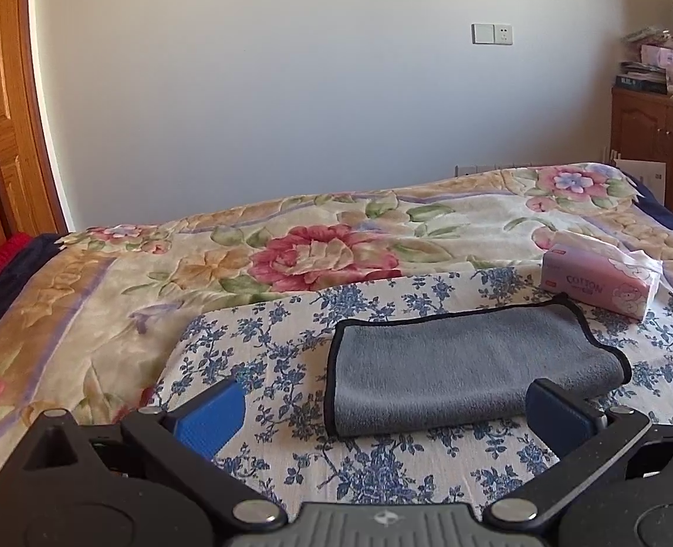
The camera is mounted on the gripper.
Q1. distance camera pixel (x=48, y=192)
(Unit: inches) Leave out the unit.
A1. 63.6

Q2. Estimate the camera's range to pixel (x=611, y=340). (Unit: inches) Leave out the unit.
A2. 17.2

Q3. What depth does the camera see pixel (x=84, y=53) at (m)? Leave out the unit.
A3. 1.462

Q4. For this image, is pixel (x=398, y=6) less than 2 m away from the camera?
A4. yes

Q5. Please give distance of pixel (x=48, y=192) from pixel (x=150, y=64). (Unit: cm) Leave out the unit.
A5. 71.2

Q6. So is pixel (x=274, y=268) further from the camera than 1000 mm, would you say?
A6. no

